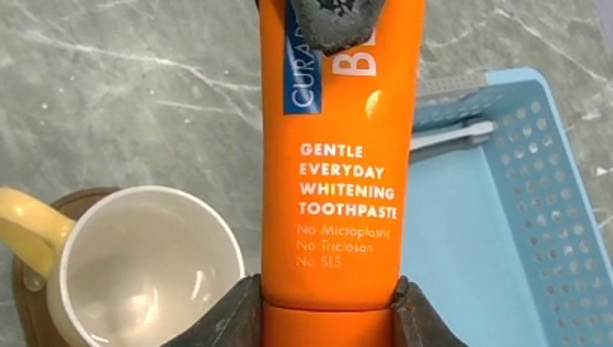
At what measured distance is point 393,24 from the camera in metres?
0.13

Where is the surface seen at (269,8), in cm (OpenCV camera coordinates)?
(-0.7, -3.2, 13.2)

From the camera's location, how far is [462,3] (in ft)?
2.03

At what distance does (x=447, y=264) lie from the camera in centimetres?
52.5

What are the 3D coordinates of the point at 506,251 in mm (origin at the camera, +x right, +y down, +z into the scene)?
(175, 68, 558)

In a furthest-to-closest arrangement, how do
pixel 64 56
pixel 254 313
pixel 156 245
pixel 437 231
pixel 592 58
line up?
pixel 592 58
pixel 437 231
pixel 64 56
pixel 156 245
pixel 254 313

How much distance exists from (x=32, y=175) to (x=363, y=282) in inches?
12.75

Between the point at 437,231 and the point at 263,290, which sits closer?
the point at 263,290

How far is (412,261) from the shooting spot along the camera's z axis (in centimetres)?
51.0

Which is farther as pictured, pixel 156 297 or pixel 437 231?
pixel 437 231

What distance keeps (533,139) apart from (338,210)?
440mm

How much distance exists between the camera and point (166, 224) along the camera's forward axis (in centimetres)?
32.5

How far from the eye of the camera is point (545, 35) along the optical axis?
664 mm

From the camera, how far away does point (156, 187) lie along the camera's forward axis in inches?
11.79

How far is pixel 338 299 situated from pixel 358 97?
1.58 inches

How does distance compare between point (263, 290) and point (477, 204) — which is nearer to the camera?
point (263, 290)

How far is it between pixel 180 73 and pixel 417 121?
18.2 centimetres

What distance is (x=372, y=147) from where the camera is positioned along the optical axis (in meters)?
0.13

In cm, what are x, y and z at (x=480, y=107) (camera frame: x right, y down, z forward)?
(14.7, -5.5, 54.4)

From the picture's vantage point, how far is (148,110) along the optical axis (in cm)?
44.7

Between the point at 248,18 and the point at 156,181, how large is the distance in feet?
0.49

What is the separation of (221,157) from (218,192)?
0.99 inches

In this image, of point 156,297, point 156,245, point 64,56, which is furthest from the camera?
point 64,56
